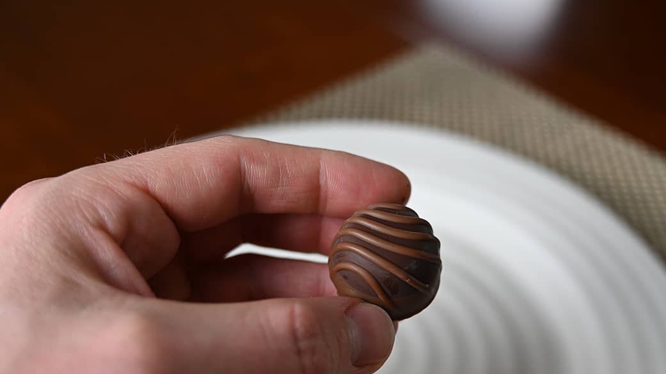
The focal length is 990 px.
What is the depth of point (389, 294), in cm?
22.1
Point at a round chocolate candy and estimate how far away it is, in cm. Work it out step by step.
Pixel: (386, 259)
Edge pixels: (345, 224), (434, 298)
Span in pixels = √((434 - 345)² + (298 - 224)²) = 116 px
Real span ≈ 2.6 cm
Depth = focal length · real span / span in pixels = 990 · 2.6 / 116 = 22.2 cm
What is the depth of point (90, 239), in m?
0.21
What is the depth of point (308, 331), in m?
0.20
